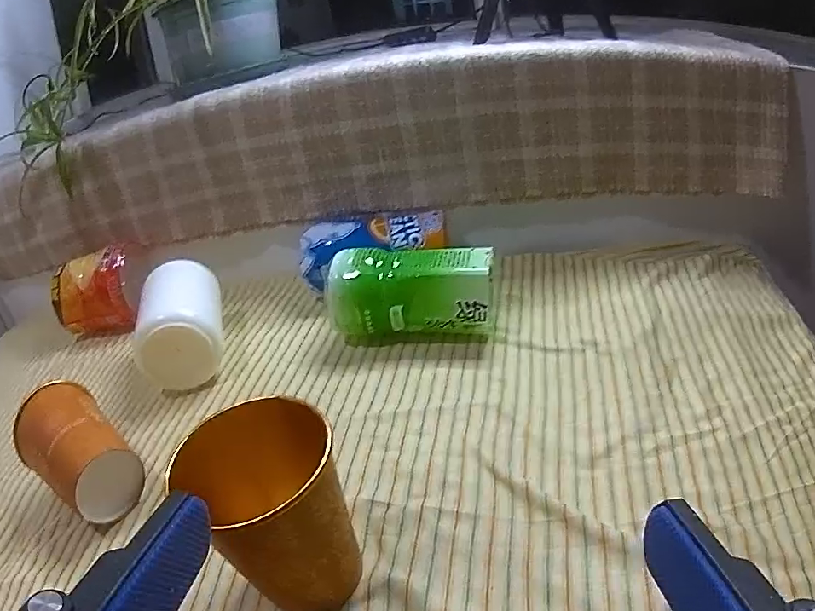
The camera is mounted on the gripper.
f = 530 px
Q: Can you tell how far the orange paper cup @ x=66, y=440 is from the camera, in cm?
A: ~25.7 centimeters
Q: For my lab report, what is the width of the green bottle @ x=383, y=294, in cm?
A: ~6.2 centimeters
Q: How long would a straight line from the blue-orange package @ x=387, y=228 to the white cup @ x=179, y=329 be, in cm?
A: ~18.6 centimeters
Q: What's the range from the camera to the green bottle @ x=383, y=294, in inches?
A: ~14.4 inches
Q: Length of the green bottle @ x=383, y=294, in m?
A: ~0.117 meters
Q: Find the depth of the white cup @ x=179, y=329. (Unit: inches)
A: ~13.7 inches
